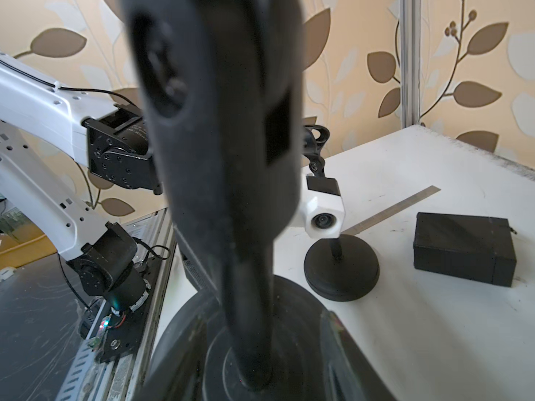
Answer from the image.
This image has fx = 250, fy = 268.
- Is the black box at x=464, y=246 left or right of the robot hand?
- right
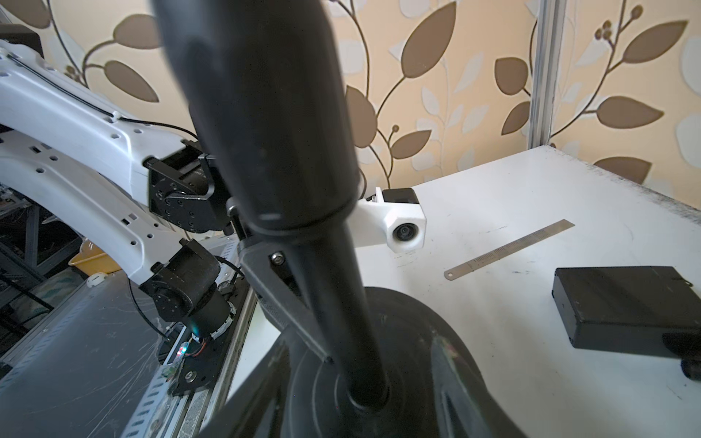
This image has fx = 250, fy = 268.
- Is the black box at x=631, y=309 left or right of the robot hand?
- right
